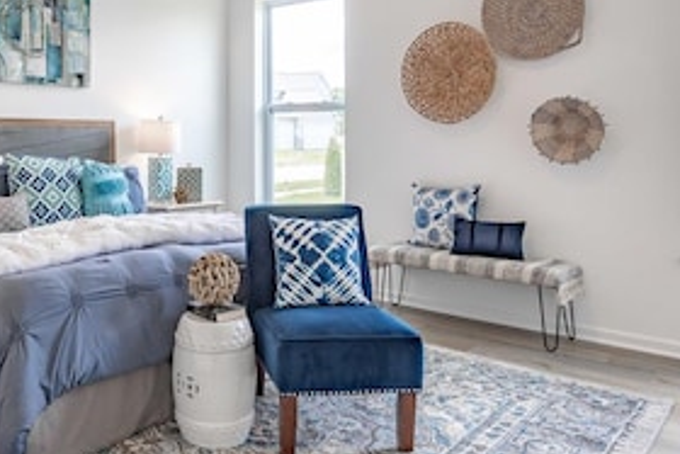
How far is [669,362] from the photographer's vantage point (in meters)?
3.98

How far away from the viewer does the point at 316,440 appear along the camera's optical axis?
8.76 feet

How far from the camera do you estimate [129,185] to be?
4098 millimetres

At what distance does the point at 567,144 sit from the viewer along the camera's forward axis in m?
4.25

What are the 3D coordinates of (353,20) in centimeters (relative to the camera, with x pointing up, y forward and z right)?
(150, 500, 6)

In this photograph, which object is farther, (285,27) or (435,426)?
(285,27)

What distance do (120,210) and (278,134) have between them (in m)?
1.99

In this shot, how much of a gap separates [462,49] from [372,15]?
2.46ft

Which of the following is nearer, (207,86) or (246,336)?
(246,336)

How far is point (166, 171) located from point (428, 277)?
2.00m

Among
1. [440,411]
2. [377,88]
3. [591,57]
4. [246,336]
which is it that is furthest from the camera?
[377,88]

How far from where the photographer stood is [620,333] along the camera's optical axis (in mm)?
4215

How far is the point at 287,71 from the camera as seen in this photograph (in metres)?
5.55

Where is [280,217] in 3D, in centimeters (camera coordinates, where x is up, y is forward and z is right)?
(5, 294, -27)

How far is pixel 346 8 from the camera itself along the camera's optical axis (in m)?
5.02

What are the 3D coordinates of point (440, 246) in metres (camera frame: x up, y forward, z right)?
(-0.11, 4.49, 0.59)

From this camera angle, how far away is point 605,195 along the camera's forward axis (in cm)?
421

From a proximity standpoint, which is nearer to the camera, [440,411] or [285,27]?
[440,411]

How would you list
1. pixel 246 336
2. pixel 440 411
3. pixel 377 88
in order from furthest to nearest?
pixel 377 88, pixel 440 411, pixel 246 336

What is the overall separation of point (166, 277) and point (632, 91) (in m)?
2.84

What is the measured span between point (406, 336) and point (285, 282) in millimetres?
554

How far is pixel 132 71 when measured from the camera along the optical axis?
4.85 meters

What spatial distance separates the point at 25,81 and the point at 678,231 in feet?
12.7
